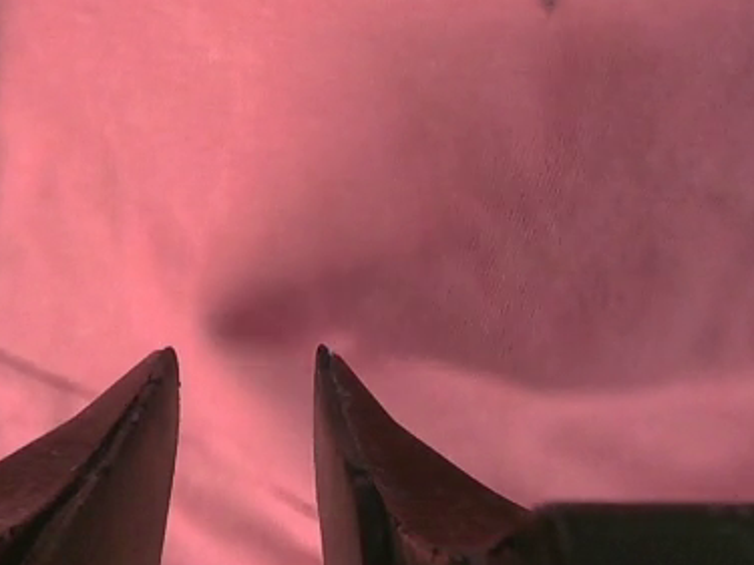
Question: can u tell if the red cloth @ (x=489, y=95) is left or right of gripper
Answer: Right.

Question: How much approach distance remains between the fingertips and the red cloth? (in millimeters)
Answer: ~26mm.

